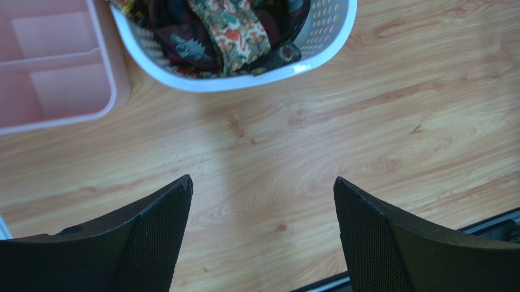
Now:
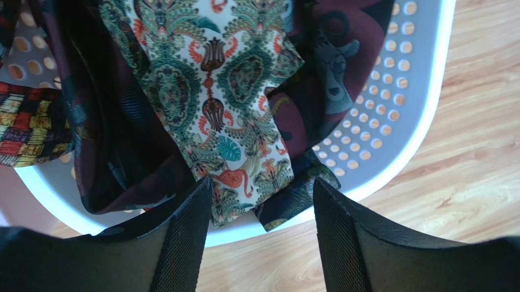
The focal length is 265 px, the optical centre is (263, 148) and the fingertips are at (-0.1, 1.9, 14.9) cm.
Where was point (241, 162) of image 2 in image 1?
[237, 25]
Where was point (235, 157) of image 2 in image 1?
[233, 21]
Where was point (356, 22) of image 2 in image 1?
out of view
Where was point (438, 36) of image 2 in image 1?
out of view
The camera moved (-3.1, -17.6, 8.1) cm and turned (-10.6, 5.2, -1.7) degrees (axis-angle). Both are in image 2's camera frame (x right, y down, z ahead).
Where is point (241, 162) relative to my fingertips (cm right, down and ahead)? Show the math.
In image 1: (237, 25)
Lens distortion: small
Without the rotation = (237, 25) rotated by (10.6, -5.2, 1.7) degrees = (213, -45)
Parallax in y = -45 - 162 = -207 px
Pixels from centre = -45 - 148 = -193 px
Depth = (focal length * move down - pixels from centre * move ahead) / parallax = (265 * (-17.6) - (-193) * 8.1) / (-207) = (-4664 - (-1563.3)) / (-207) = -3100.7 / (-207) = 15.0 cm
Right of the camera = (x - centre x) * depth / focal length = (241 - 263) * 15.0 / 265 = -1.2 cm
Down from the camera = (y - centre y) * depth / focal length = (162 - 148) * 15.0 / 265 = 0.8 cm
Offset = (right, down, depth) - fingertips = (-1.2, 0.8, 15.0) - (-0.1, 1.9, 14.9) = (-1.1, -1.1, 0.1) cm
Would the fingertips close on that exact spot? maybe
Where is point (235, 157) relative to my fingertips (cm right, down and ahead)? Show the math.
In image 1: (233, 21)
Lens distortion: small
Without the rotation = (233, 21) rotated by (10.6, -5.2, 1.7) degrees = (208, -50)
Parallax in y = -50 - 157 = -207 px
Pixels from centre = -50 - 148 = -198 px
Depth = (focal length * move down - pixels from centre * move ahead) / parallax = (265 * (-17.6) - (-198) * 8.1) / (-207) = (-4664 - (-1603.8)) / (-207) = -3060.2 / (-207) = 14.8 cm
Right of the camera = (x - centre x) * depth / focal length = (235 - 263) * 14.8 / 265 = -1.6 cm
Down from the camera = (y - centre y) * depth / focal length = (157 - 148) * 14.8 / 265 = 0.5 cm
Offset = (right, down, depth) - fingertips = (-1.6, 0.5, 14.8) - (-0.1, 1.9, 14.9) = (-1.5, -1.4, -0.1) cm
Would the fingertips close on that exact spot? maybe
